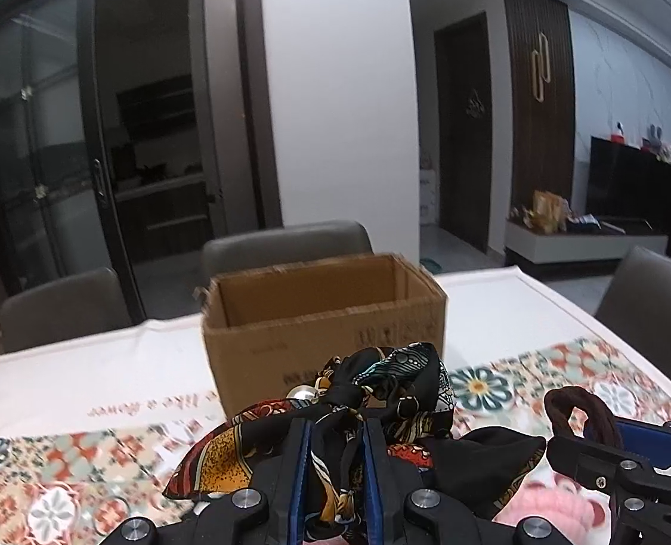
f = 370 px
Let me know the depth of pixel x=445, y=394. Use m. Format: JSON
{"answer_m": 0.140}
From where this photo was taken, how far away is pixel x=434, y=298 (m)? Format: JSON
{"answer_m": 0.339}
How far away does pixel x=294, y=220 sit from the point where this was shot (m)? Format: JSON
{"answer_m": 1.517}
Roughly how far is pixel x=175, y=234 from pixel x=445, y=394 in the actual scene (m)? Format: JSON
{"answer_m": 3.547}
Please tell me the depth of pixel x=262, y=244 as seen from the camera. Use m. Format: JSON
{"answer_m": 0.775}
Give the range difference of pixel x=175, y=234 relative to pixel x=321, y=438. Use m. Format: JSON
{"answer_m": 3.179}
